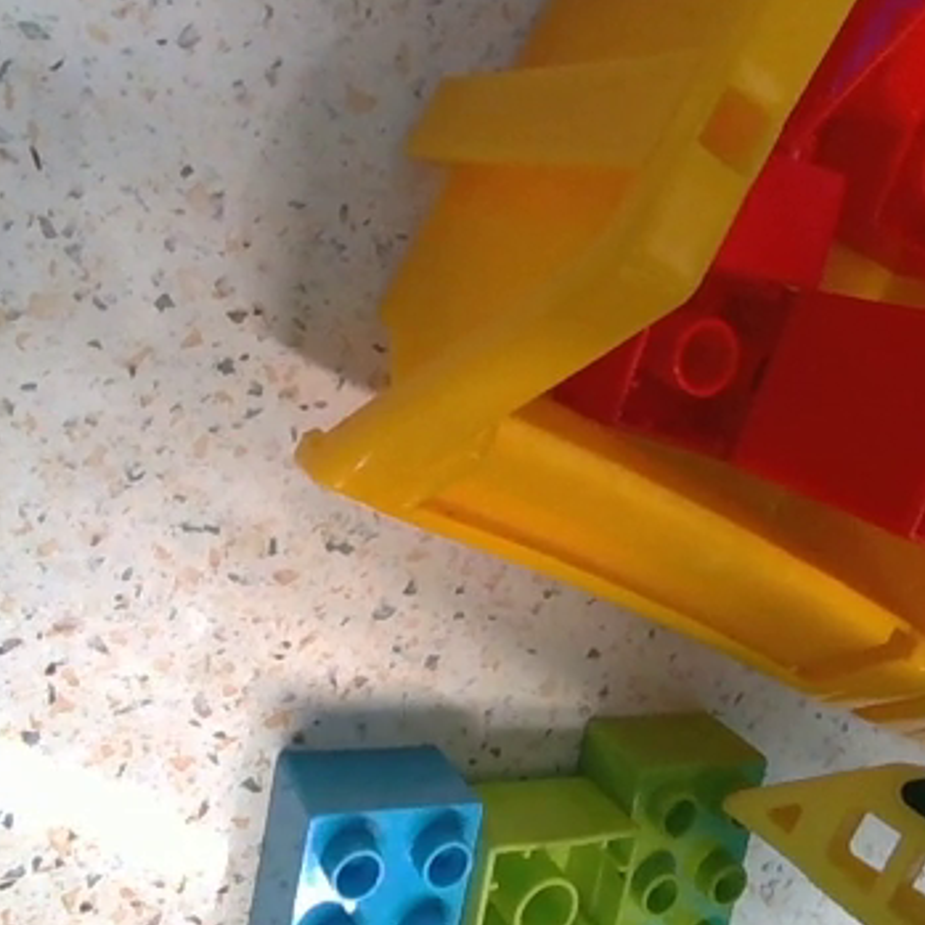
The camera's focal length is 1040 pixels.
### After a horizontal flip of this photo, the gripper would be on which side of the red bricks at (913, 401): left or right?
a: left b: right
b

### If someone crossed the red bricks at (913, 401) over to the gripper's opposite side, would it move left or right as seen by the camera?
a: right b: left
b

